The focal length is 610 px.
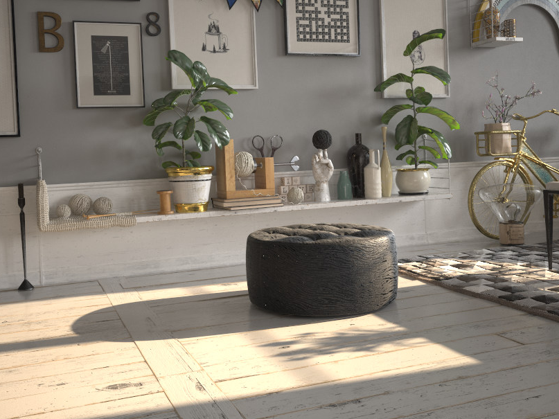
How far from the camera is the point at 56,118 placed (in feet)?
11.8

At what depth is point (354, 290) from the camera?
270 centimetres

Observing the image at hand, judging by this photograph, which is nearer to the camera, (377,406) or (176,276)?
(377,406)

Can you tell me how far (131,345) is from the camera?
7.95 ft

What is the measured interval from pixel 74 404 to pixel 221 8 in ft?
9.23

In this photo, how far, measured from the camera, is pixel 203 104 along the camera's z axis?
11.8 ft

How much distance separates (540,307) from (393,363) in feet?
3.09

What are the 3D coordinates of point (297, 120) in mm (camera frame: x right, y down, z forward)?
(124, -614, 4220)

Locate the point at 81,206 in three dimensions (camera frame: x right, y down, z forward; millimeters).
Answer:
(-1166, -16, 3566)

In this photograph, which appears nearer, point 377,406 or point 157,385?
point 377,406

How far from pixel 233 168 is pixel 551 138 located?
9.37 ft

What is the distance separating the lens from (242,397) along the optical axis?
1.90m

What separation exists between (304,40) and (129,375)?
2.78m

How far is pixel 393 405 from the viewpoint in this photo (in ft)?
5.96

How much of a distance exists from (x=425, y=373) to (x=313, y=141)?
7.56 feet

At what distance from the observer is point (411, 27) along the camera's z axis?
450 centimetres

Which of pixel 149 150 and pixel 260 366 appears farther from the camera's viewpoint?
pixel 149 150

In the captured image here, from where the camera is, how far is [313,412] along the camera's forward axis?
1782 mm

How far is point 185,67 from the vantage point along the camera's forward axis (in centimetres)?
348

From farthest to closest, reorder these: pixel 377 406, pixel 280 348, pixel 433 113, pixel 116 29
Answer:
pixel 433 113, pixel 116 29, pixel 280 348, pixel 377 406

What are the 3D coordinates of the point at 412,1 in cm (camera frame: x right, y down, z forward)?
(98, -154, 449)

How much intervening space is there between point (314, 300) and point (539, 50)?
347 centimetres

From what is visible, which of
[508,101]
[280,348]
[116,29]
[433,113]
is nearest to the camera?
[280,348]
